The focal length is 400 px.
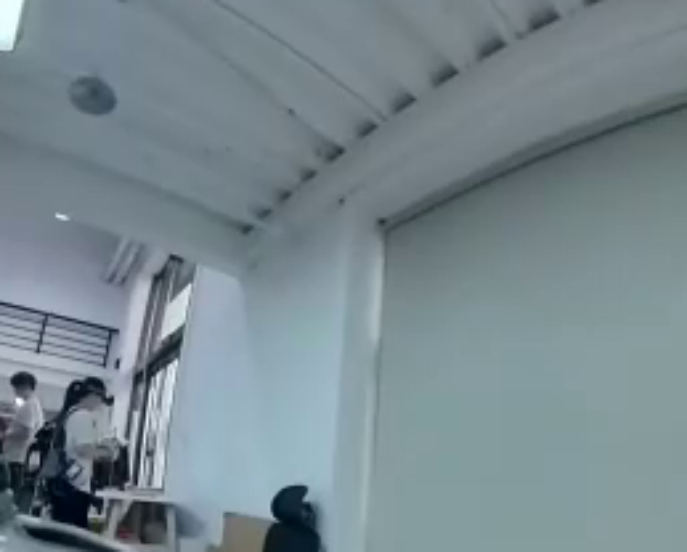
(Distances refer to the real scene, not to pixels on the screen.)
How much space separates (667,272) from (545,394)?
589mm

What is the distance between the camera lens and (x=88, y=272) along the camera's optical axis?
7914 mm

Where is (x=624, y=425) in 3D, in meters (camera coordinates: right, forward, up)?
(0.874, 1.011, -0.401)

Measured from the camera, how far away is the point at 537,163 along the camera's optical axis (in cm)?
176.4

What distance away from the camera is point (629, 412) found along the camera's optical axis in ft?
3.348

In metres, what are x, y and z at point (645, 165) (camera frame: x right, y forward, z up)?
(1.095, 1.357, 0.496)

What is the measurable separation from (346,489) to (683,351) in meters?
1.425

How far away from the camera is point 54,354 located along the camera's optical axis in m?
6.989

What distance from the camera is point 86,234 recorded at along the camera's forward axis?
8.074 metres

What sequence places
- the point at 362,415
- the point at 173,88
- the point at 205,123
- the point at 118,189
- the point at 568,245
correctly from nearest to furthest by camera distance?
the point at 568,245
the point at 362,415
the point at 173,88
the point at 205,123
the point at 118,189

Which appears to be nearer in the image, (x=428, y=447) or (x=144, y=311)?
(x=428, y=447)

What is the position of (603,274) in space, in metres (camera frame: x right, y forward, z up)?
(0.905, 1.304, 0.060)

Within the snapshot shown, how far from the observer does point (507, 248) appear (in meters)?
1.675

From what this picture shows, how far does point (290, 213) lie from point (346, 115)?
28.83 inches

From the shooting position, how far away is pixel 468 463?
4.446ft

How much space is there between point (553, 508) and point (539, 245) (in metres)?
1.016

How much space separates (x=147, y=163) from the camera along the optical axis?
2.561 m

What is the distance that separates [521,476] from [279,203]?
230.4 cm

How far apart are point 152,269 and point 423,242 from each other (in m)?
6.942

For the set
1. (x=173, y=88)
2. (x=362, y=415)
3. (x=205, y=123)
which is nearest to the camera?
(x=362, y=415)

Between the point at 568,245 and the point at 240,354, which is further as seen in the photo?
the point at 240,354

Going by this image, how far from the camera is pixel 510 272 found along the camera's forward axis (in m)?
1.615

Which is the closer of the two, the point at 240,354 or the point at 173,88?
the point at 173,88
